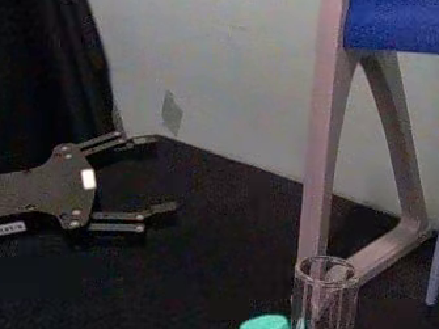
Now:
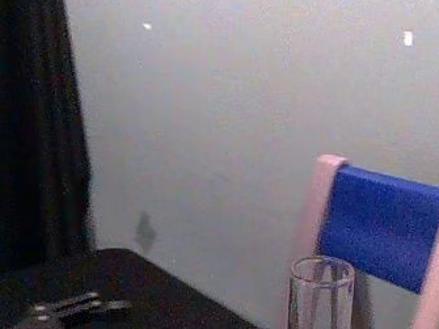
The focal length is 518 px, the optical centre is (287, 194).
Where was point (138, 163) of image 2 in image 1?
[151, 38]
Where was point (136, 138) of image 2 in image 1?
[145, 11]
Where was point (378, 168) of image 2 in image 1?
out of view
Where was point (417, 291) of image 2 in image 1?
out of view
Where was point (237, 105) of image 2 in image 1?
out of view
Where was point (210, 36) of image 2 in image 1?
out of view
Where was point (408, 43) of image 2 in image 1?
out of view
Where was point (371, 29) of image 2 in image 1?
out of view
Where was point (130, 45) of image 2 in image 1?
out of view
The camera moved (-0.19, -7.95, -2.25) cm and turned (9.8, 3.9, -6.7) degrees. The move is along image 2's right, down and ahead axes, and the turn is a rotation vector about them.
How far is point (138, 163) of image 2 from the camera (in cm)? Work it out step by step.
In image 1: (151, 38)
Lens distortion: small
With the camera's turn undone = (151, 38) rotated by (-9.8, -3.9, 6.7) degrees = (132, 112)
Disparity in y = 112 - 163 = -51 px
Pixels from centre = 112 - 194 = -82 px
Depth = (focal length × move down - pixels from centre × move ahead) / disparity = (518 × (-7.95) - (-82) × (-2.25)) / (-51) = (-4118.1 - 184.5) / (-51) = -4302.6 / (-51) = 84.4 cm
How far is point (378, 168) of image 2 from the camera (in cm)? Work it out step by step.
In image 1: out of view, so can't triangulate
Estimated depth ≈ 49.5 cm
